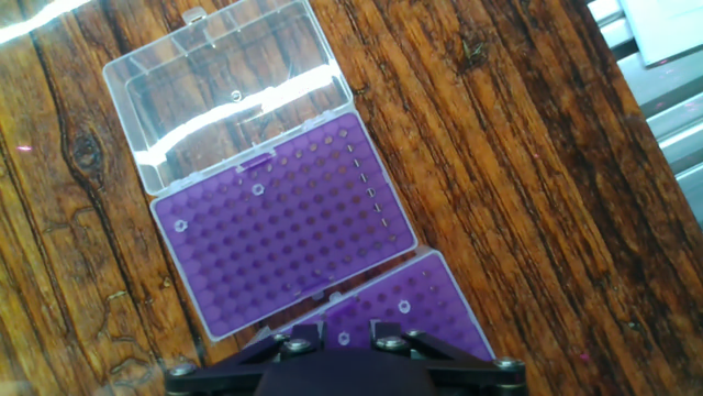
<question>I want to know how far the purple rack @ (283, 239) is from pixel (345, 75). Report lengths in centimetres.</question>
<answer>11.4 centimetres</answer>
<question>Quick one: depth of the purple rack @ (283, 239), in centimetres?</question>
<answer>26.4 centimetres</answer>
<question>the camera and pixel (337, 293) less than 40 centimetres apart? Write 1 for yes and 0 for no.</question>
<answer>1</answer>
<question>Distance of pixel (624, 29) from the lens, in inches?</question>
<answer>12.1 inches</answer>
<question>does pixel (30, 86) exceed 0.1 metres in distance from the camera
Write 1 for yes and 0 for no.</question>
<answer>1</answer>
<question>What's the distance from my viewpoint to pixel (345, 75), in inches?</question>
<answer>12.3 inches</answer>
